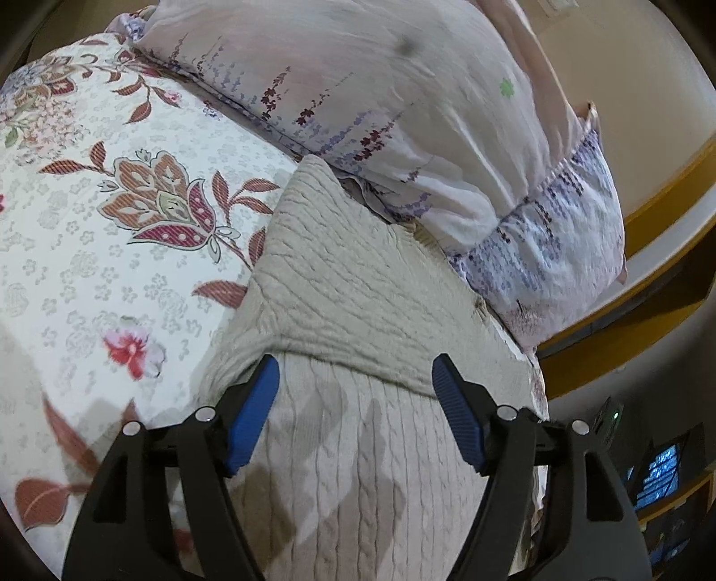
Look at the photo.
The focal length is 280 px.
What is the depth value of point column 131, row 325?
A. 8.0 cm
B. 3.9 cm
A.
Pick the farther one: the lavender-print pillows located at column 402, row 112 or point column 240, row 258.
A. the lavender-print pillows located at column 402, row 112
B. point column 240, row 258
A.
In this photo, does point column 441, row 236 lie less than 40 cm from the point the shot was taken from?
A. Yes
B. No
A.
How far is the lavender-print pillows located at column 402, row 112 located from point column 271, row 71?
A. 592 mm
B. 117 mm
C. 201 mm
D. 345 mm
B.
